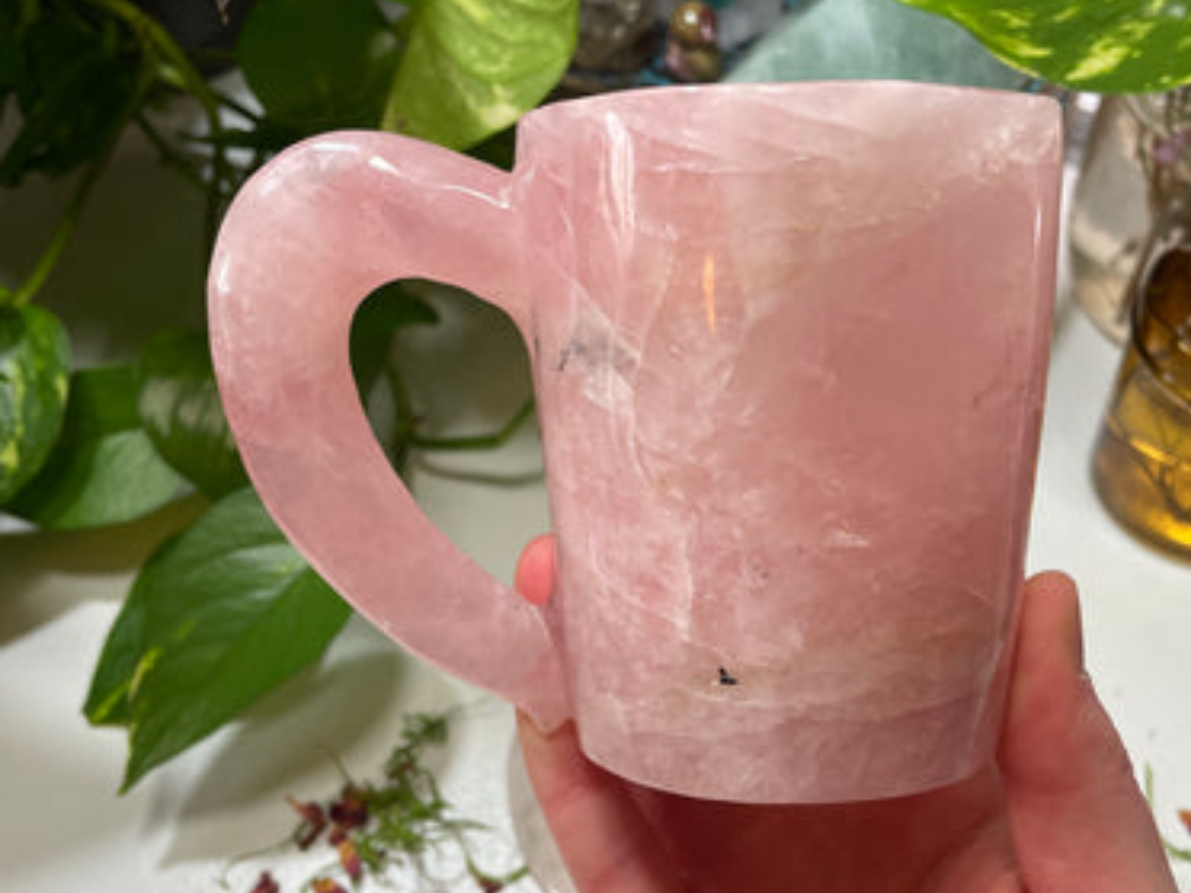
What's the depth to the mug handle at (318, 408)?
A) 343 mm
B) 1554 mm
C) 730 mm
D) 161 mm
A) 343 mm
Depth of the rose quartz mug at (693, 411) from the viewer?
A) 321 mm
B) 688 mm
A) 321 mm
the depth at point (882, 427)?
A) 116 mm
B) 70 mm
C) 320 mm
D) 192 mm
C) 320 mm
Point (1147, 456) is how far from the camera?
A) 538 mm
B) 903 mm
A) 538 mm
